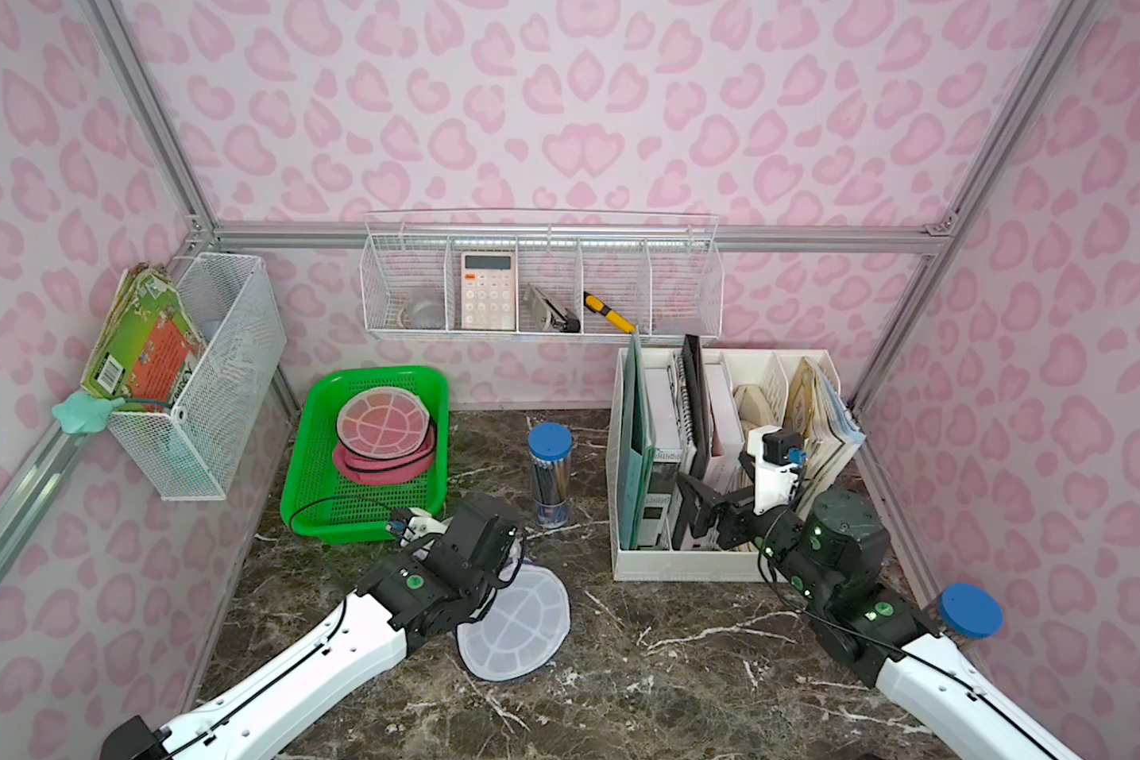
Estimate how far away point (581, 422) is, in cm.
121.4
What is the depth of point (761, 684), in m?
0.87
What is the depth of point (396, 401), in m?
1.16
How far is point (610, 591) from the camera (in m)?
0.97
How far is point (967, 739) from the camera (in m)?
0.47
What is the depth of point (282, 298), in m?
1.08
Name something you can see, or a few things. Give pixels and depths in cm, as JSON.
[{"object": "green folder", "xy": [636, 454], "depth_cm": 74.8}, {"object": "white calculator", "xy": [488, 281], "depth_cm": 96.1}, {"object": "clear tape roll", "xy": [427, 313], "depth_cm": 95.1}, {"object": "yellow black utility knife", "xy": [589, 301], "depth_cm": 100.6}, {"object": "blue lid jar", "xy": [965, 609], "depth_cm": 72.8}, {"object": "pink mesh laundry bag", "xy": [385, 434], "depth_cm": 114.4}]
